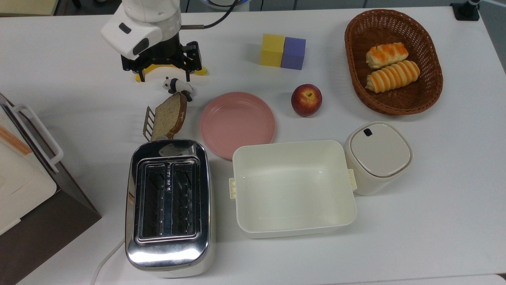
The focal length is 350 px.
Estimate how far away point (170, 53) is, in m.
0.629
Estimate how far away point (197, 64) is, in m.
0.700
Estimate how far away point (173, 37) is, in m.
0.602
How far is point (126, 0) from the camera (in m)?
0.516
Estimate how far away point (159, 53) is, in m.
0.618
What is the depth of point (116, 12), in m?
0.551
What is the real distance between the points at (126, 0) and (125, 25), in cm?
4.1
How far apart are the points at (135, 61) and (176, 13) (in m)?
0.187
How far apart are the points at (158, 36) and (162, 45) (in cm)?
4.0
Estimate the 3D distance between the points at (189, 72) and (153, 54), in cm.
12.0
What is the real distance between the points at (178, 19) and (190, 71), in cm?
15.1
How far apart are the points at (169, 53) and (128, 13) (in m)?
0.106
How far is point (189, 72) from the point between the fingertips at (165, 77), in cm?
5.9
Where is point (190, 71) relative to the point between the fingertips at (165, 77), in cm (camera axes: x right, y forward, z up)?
5.8, -3.5, 0.6
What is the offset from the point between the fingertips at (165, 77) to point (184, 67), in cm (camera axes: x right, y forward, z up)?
4.9, -4.7, 1.2
